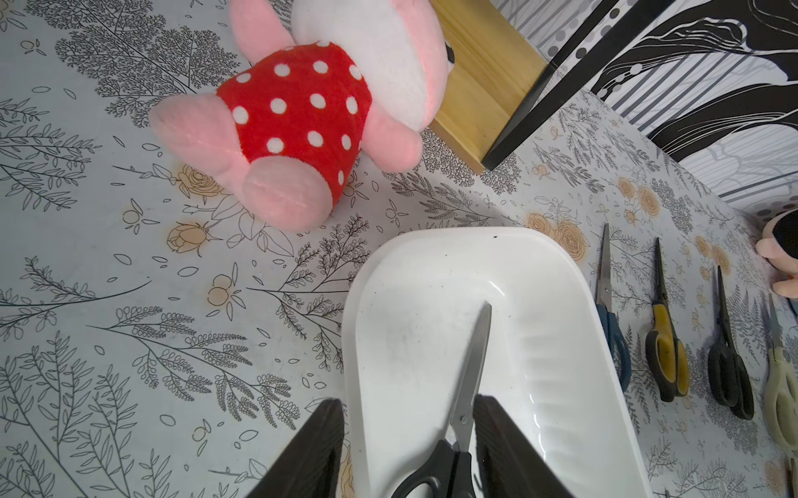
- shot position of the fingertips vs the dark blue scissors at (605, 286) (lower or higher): lower
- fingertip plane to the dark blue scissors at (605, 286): 17 cm
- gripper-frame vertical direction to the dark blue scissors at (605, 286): down
